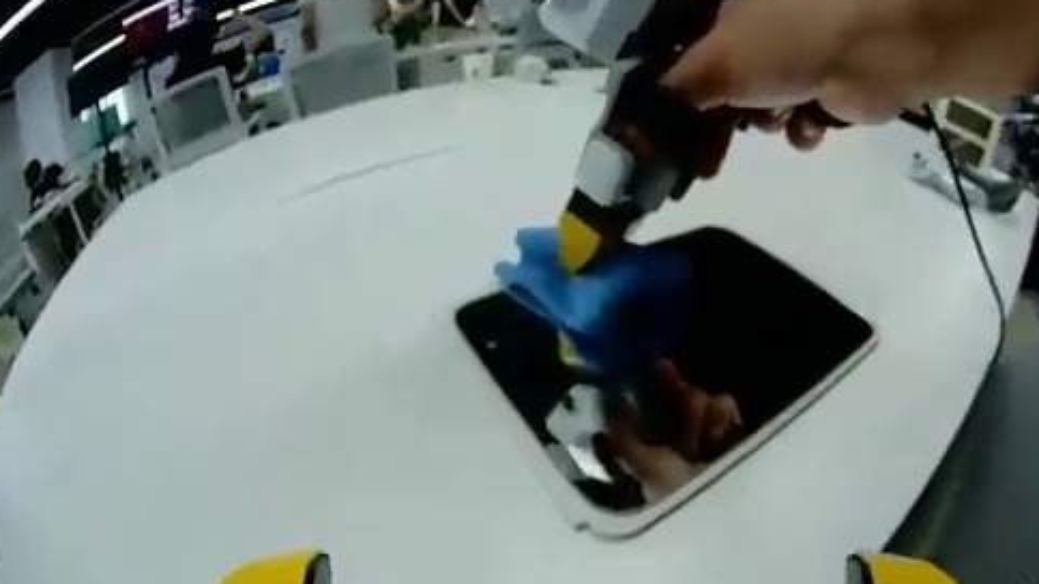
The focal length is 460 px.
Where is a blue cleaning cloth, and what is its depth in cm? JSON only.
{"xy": [621, 310], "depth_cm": 23.1}
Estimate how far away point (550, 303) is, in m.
0.258
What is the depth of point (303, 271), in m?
0.316
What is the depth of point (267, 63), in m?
2.507
